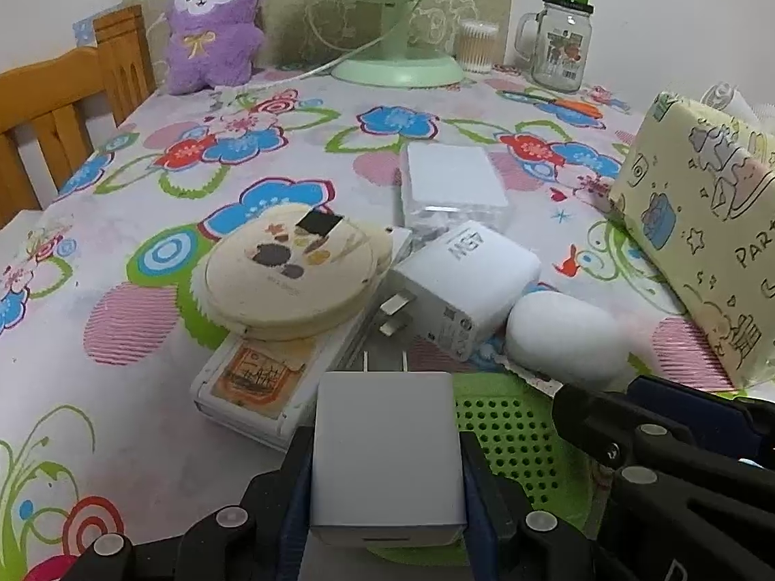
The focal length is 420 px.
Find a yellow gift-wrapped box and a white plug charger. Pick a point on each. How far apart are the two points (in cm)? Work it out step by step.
Yellow gift-wrapped box: pixel (724, 225), depth ≈ 15.4 cm
White plug charger: pixel (459, 287), depth ≈ 16.3 cm
Offset across the image ≈ 14.6 cm
Depth offset = 16.3 − 15.4 = 0.9 cm
Total distance = √(offset across the image² + depth offset²) = √(14.6² + 0.9²) = 14.6 cm
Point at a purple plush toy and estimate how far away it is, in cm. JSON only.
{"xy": [213, 47], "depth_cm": 40.1}
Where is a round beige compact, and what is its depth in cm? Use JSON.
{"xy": [296, 271], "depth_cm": 16.3}
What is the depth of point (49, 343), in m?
0.171
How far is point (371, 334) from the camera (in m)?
0.179
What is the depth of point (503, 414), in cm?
14.8
